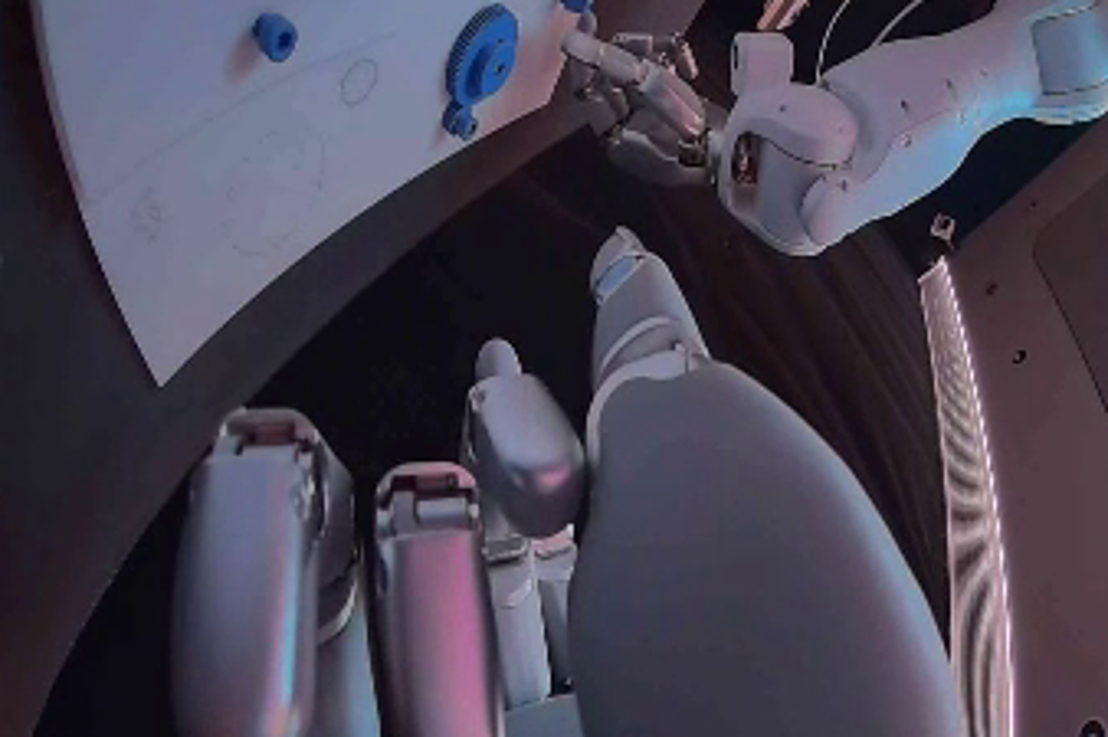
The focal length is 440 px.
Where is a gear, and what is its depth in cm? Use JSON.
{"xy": [480, 57], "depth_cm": 23.7}
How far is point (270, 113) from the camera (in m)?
0.138
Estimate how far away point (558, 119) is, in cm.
49.9
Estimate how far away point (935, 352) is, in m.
2.087
